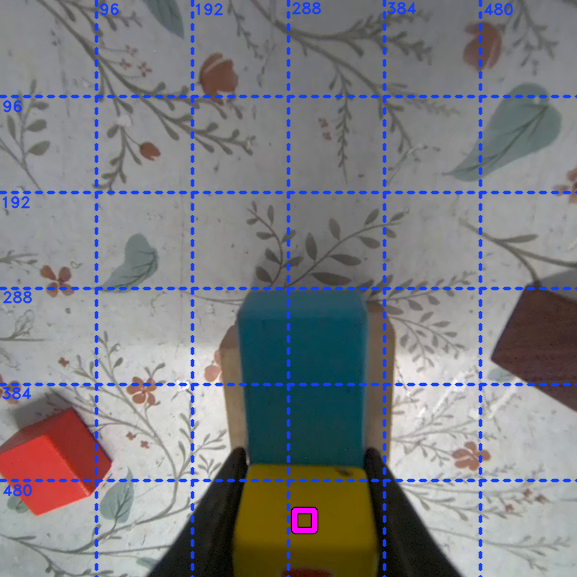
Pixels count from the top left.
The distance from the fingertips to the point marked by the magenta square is 2.6 centimetres.
